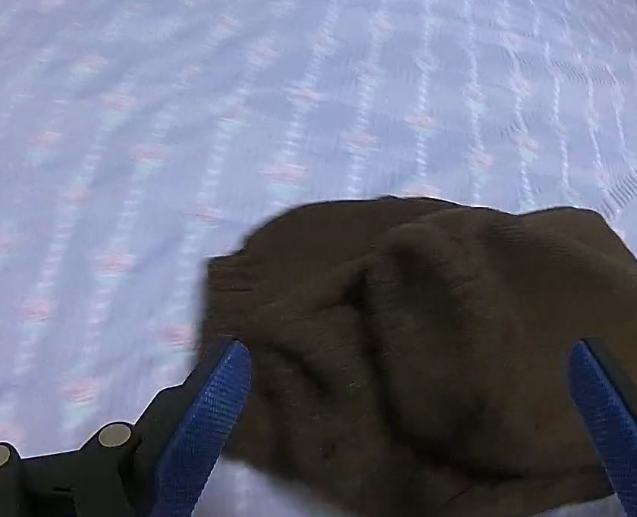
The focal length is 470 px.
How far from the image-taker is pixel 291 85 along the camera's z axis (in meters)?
0.377

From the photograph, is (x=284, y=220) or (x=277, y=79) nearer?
(x=284, y=220)

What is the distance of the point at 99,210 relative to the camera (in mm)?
297

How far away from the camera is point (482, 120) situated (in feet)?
1.307

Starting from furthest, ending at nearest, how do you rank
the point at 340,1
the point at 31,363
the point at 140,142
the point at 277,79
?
the point at 340,1 → the point at 277,79 → the point at 140,142 → the point at 31,363

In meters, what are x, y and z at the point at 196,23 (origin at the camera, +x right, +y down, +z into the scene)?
(-0.126, -0.220, 0.400)

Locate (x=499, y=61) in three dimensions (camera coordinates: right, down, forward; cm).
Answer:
(19.3, -21.6, 45.0)

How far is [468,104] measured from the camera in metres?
0.405

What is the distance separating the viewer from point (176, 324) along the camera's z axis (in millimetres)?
271

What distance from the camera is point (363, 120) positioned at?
1.218ft

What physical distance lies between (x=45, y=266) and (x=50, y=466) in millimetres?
240

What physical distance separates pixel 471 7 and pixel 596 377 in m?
0.551

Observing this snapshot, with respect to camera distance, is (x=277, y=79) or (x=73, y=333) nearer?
(x=73, y=333)

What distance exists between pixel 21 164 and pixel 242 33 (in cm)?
23.3

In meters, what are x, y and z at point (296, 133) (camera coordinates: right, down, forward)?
(-0.018, -0.095, 0.352)

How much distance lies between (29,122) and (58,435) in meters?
0.240

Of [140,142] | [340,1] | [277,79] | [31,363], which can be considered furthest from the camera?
[340,1]

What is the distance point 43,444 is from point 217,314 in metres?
0.136

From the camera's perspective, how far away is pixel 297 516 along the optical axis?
0.231 metres

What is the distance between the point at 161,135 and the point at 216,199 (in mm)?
74

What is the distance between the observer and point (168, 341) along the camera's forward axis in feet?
0.870

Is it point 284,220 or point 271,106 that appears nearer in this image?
point 284,220

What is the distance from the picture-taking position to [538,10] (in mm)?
540
